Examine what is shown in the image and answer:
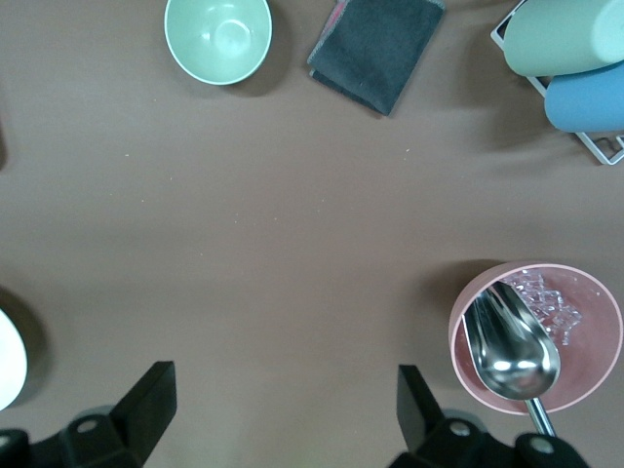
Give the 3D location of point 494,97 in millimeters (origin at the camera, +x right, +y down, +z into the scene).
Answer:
(224, -171, 465)

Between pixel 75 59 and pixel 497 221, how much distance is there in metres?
0.587

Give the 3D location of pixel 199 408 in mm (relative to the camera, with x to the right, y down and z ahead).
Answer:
(-182, 272, 592)

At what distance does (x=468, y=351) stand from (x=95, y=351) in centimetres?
54.7

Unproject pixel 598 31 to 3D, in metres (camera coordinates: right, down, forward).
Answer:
(0.237, -0.170, 0.313)

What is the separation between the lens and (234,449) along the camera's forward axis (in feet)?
1.992

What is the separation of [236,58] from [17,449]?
45.1 centimetres

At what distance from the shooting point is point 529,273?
19.16 inches

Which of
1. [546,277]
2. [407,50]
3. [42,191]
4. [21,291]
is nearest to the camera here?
[407,50]

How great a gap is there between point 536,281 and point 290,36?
1.451ft

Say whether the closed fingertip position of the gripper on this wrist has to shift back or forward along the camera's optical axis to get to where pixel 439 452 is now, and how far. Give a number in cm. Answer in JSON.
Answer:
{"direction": "back", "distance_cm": 7.0}

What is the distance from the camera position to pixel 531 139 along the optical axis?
1.558ft

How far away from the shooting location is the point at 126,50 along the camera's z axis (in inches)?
18.54

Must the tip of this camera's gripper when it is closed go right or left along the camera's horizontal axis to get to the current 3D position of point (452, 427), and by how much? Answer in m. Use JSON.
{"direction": "right", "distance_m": 0.049}

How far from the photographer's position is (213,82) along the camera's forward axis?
43.4cm

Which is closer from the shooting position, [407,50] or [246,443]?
[407,50]

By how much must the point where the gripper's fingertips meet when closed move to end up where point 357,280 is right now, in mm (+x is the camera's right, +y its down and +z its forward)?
(71, 3, 366)

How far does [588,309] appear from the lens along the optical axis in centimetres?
47.2

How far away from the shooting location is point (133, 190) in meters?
0.514

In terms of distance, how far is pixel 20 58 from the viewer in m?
0.479

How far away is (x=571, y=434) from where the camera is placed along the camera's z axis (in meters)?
0.572

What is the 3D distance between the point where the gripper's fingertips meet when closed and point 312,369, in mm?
427

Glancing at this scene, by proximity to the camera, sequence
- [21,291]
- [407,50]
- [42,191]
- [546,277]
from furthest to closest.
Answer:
[21,291] → [42,191] → [546,277] → [407,50]

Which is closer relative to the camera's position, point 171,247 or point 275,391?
point 171,247

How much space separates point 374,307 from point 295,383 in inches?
6.76

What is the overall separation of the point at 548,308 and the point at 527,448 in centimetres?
47.7
